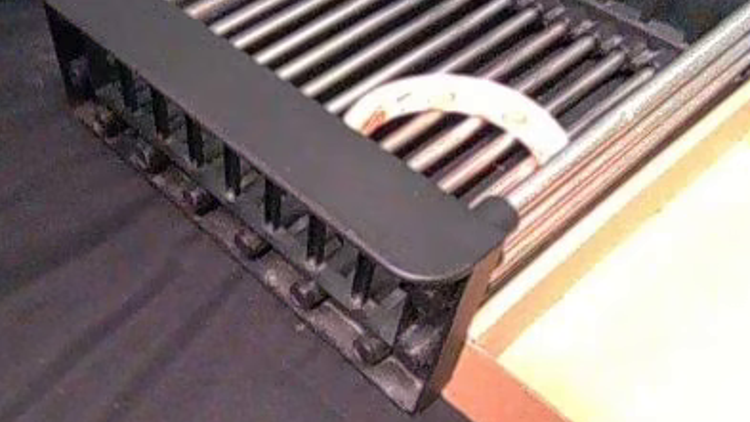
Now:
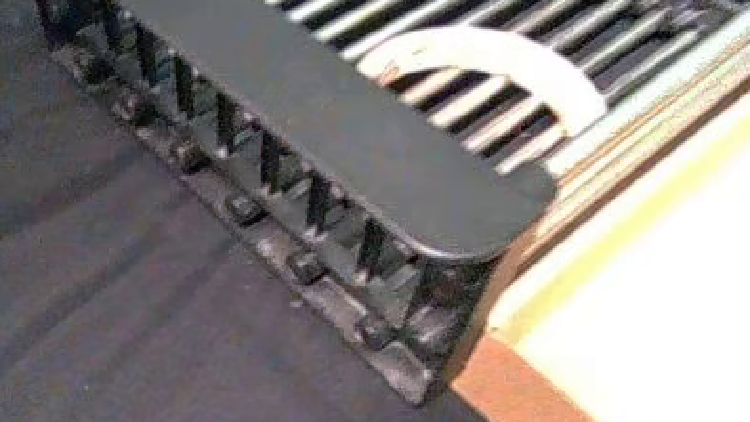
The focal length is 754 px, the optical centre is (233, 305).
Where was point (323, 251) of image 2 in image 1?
[323, 278]
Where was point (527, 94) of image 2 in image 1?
[502, 131]
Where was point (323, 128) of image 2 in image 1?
[315, 174]
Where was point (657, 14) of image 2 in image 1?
[617, 55]
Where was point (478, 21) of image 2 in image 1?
[454, 69]
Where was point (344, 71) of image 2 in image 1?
[328, 122]
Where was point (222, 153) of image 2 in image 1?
[230, 196]
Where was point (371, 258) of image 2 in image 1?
[364, 284]
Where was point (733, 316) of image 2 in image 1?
[693, 323]
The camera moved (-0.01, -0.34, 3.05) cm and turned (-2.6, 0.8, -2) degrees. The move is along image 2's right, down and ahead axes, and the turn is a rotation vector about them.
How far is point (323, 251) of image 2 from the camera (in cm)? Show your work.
In image 1: (323, 278)
Lens distortion: small
With the camera's turn undone = (323, 278) rotated by (2.6, -0.8, 2) degrees = (314, 247)
Parallax in x = 314 − 323 = -9 px, too small to triangulate
Estimated depth ≈ 23.7 cm
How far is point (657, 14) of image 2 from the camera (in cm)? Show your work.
In image 1: (617, 55)
Lens distortion: small
With the camera's turn undone = (617, 55) rotated by (2.6, -0.8, 2) degrees = (619, 32)
Parallax in x = 619 − 657 = -38 px
Pixels from centre = 619 − 233 = 386 px
Depth = (focal length × move right − pixels from centre × move ahead) ÷ parallax = (754 × (-0.01) − 386 × 3.05) ÷ (-38) = (-7.54 − 1177.3) ÷ (-38) = -1184.84 ÷ (-38) = 31.2 cm
